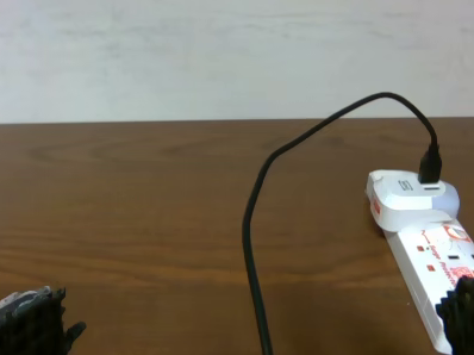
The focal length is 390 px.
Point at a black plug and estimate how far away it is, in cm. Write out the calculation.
Position in the image: (430, 169)
Edges: (427, 182), (434, 144)
Apparent size = √((434 − 427)² + (182 − 144)²) = 39 px
Actual size ≈ 3.4 cm
Depth = focal length × actual size ÷ apparent size = 390 × 3.4 ÷ 39 = 34.0 cm
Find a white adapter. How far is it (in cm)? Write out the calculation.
Position in the image: (413, 206)
Edges: (400, 268), (468, 236)
Apparent size = √((468 − 400)² + (268 − 236)²) = 75 px
Actual size ≈ 6.5 cm
Depth = focal length × actual size ÷ apparent size = 390 × 6.5 ÷ 75 = 33.8 cm
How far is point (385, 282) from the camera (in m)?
0.32
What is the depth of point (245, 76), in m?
0.59
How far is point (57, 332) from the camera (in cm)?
9.0
